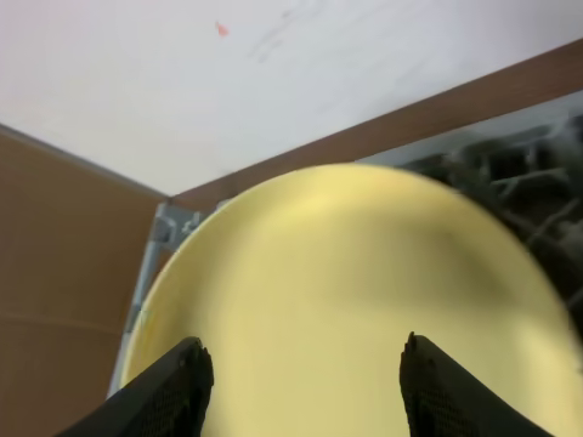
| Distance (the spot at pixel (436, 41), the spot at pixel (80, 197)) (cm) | 49.0 |
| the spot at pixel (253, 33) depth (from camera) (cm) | 32.4 |
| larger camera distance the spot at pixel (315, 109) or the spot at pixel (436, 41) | spot at pixel (315, 109) |
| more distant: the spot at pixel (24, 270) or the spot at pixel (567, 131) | spot at pixel (24, 270) |
